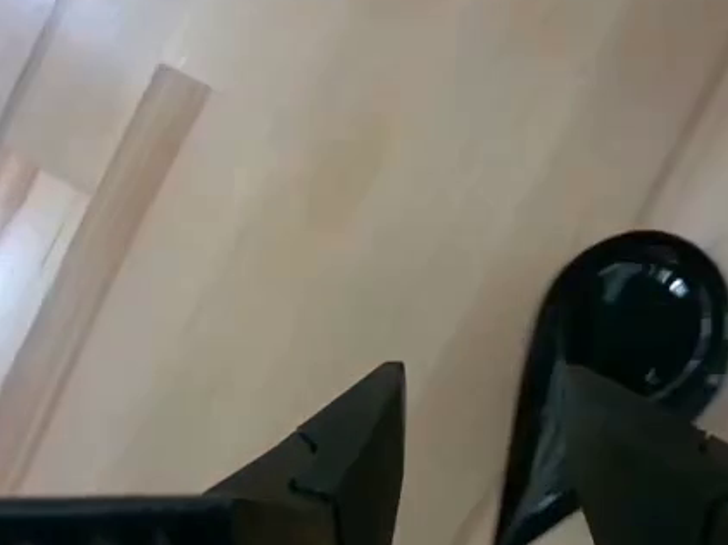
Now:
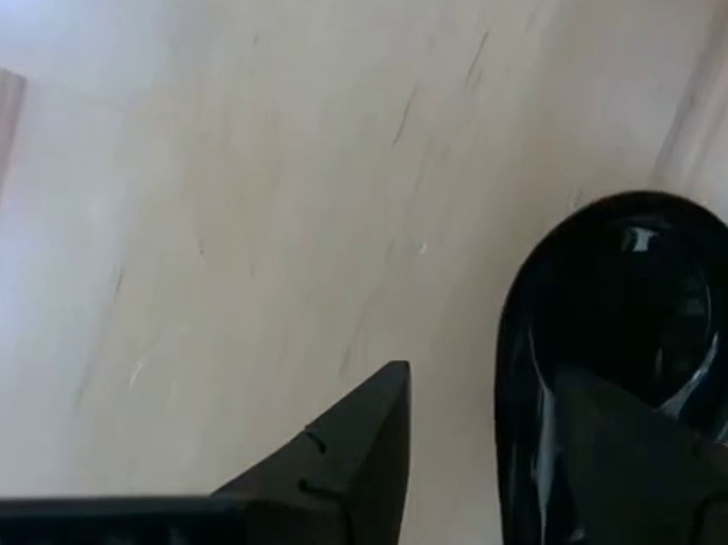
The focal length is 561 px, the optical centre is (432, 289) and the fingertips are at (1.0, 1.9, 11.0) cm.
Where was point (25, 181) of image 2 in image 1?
[176, 188]
